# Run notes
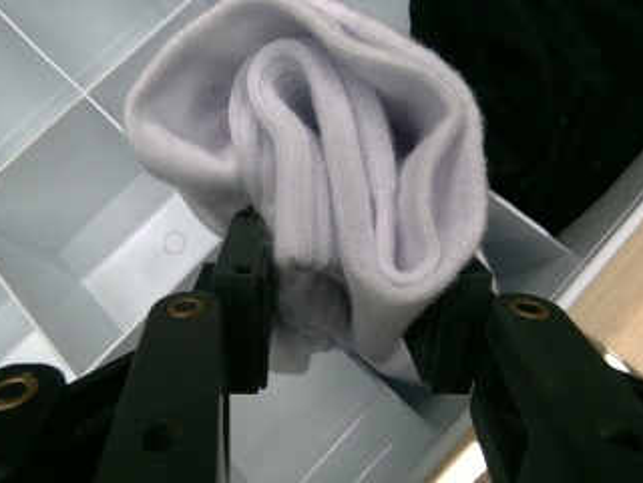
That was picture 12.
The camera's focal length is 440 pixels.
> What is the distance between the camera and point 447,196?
3.0 in
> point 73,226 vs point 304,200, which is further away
point 73,226
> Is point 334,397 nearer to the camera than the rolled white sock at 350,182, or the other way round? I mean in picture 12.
the rolled white sock at 350,182
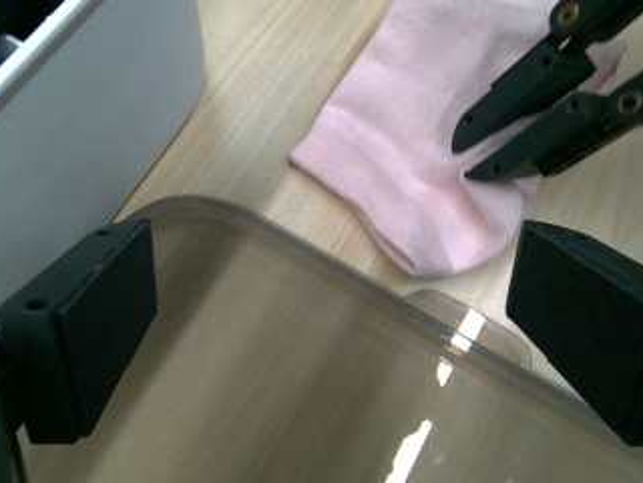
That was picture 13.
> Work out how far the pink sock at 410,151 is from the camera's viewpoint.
6.6 in
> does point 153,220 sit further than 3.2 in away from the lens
yep
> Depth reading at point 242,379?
5.4 in
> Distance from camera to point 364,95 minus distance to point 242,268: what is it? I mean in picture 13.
1.0 in
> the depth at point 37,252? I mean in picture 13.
4.5 in
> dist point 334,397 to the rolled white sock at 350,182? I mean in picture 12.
4.6 in
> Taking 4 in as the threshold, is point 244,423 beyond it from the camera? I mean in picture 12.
yep
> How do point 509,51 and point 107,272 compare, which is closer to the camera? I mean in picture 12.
point 509,51
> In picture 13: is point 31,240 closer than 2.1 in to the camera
nope
